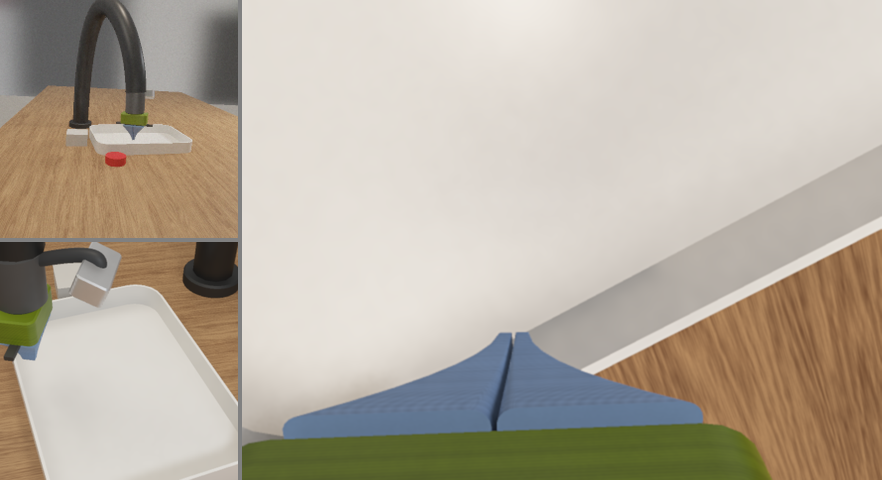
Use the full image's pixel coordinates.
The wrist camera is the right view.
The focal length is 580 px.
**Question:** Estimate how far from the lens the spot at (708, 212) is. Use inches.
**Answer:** 6.6 inches

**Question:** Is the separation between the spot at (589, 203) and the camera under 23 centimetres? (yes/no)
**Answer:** Yes

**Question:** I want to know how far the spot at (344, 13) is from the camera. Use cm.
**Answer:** 14.1 centimetres

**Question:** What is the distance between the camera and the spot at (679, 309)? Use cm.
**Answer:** 14.6 centimetres

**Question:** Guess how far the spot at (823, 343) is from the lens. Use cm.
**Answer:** 19.0 centimetres

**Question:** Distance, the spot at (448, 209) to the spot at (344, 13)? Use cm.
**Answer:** 5.5 centimetres

